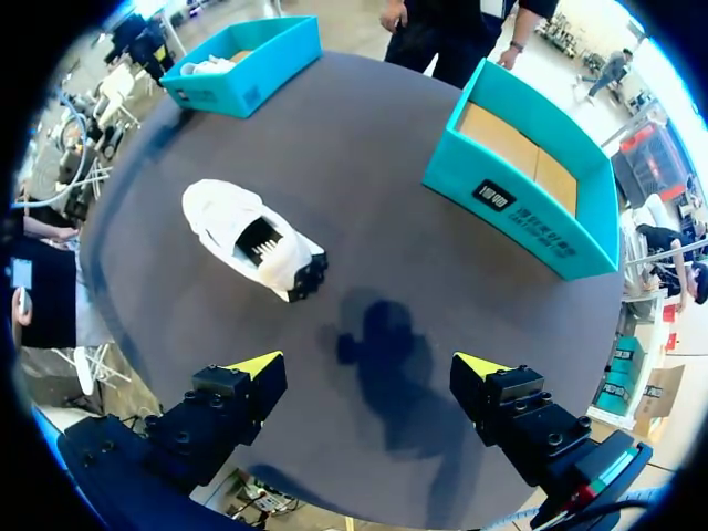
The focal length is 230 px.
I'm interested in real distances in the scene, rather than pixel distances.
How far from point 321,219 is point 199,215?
0.192 m

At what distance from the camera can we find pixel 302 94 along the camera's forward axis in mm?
395

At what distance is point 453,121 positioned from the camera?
23.3 cm

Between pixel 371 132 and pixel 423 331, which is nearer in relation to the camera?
pixel 423 331

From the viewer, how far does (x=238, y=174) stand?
14.25 inches

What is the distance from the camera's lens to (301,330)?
1.082ft

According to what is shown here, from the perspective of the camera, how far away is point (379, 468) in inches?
11.72

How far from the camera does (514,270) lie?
1.168 feet

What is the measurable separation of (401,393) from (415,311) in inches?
5.13

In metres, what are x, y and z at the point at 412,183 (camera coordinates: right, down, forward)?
(0.072, -0.150, 0.370)

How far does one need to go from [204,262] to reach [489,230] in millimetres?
505

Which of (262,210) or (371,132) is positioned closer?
(262,210)

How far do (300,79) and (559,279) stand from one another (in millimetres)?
739

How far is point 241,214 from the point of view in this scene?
256 mm

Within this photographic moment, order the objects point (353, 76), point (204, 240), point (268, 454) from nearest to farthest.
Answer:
point (204, 240)
point (268, 454)
point (353, 76)

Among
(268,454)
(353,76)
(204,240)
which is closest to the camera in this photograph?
(204,240)

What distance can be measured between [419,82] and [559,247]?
475 mm

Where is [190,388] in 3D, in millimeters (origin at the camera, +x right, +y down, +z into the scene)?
(-337, 221, 300)

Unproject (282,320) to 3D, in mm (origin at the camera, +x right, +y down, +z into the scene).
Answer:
(-132, 73, 331)

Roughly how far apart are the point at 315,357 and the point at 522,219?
0.382 m

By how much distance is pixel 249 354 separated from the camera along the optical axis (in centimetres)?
32.0

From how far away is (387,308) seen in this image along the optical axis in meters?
0.340

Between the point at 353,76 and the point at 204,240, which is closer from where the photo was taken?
the point at 204,240
